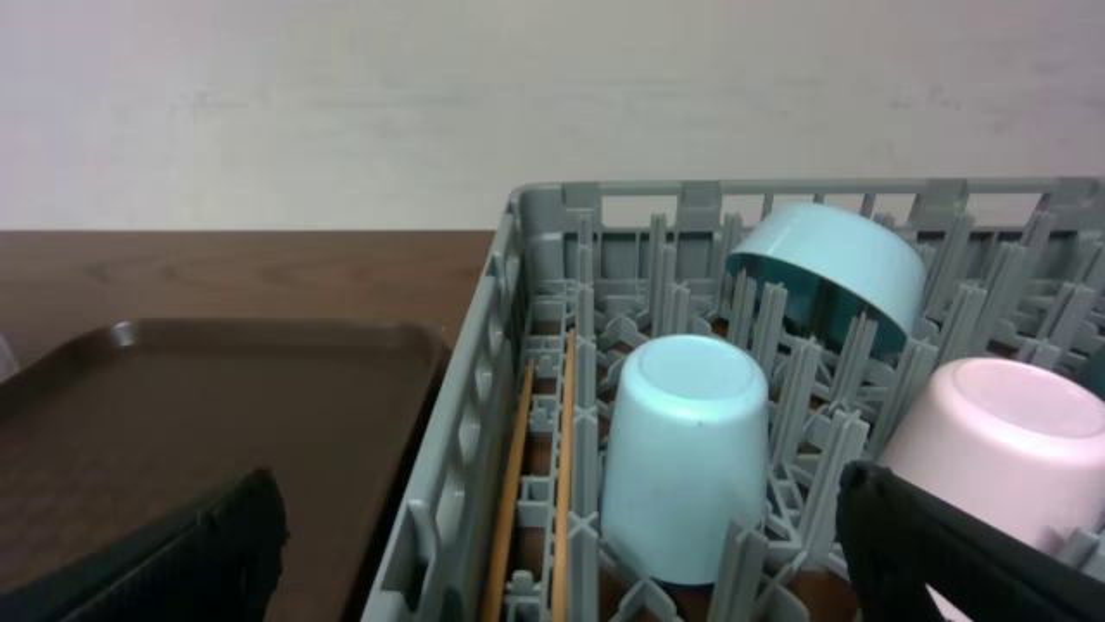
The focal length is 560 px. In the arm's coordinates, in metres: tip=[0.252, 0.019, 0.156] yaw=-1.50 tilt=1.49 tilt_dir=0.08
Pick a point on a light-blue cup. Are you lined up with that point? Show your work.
Light-blue cup: at (846, 266)
Going straight down, the gripper lands: below the image
Error right in the image ≈ 0.156 m
Error up in the image ≈ 0.208 m
Image right, in the arm's axes = (cos(yaw), sin(yaw)) = (cos(-1.50), sin(-1.50)) = (0.071, -0.997)
Image up, in the arm's axes = (-sin(yaw), cos(yaw)) = (0.997, 0.071)
Move = error right * image right + error up * image up = 0.156 * (0.071, -0.997) + 0.208 * (0.997, 0.071) = (0.218, -0.141) m
Goal = tip + move = (0.252, 0.019) + (0.218, -0.141) = (0.470, -0.122) m
Distance to move = sqrt(0.218^2 + (-0.141)^2) = 0.260 m
Lined up (within 0.02 m)? 0.260 >= 0.02, so no
